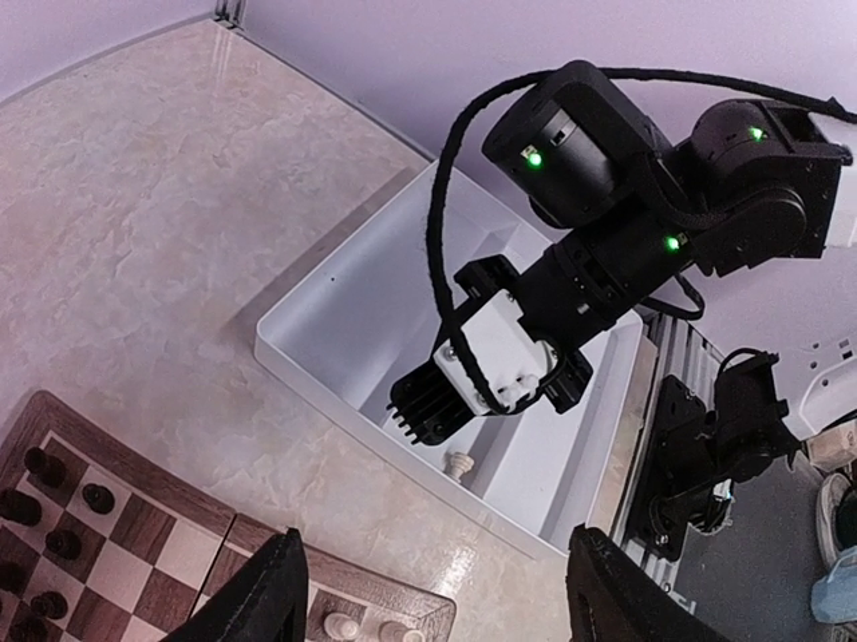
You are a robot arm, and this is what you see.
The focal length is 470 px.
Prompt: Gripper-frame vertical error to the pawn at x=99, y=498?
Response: Down 8.1 centimetres

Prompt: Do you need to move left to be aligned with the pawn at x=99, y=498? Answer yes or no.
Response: Yes

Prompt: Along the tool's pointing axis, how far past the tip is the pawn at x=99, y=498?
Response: Approximately 7.2 centimetres

